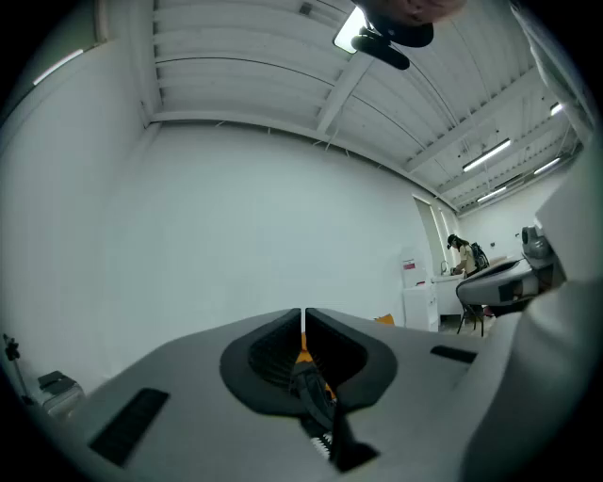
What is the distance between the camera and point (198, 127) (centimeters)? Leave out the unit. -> 103.5
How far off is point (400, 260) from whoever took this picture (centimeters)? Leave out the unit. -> 144.9
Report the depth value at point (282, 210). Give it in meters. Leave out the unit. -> 1.110
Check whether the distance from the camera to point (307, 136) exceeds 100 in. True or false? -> False.
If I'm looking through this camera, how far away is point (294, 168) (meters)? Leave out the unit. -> 1.284
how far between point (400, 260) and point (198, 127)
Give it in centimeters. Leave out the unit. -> 265.5
